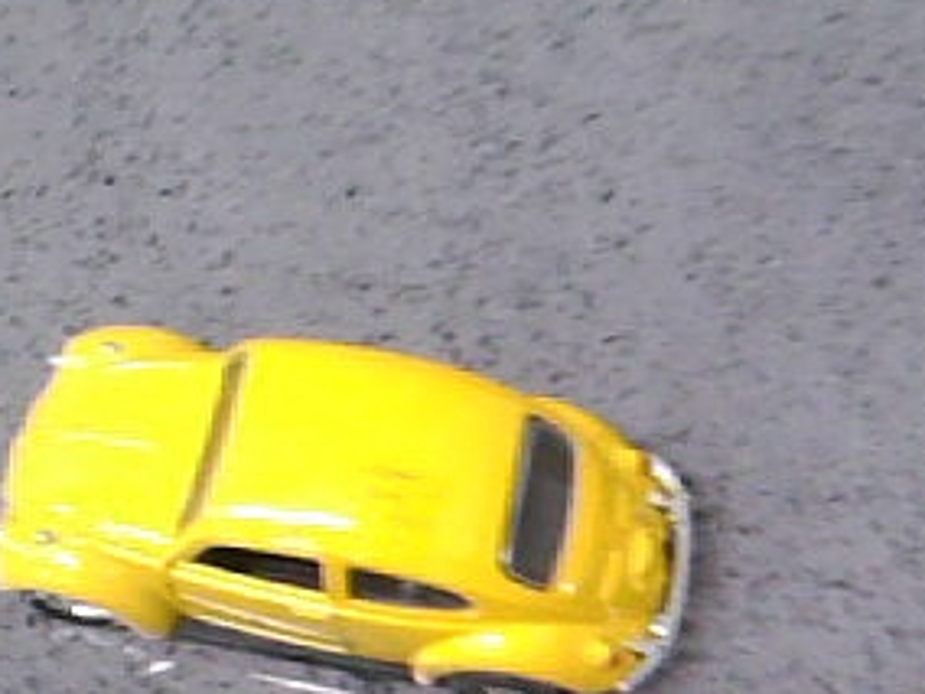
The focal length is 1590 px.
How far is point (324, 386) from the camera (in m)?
0.239
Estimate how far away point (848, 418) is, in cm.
28.2
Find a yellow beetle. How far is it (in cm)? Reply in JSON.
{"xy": [415, 516], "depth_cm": 23.0}
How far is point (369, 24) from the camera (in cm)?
32.4
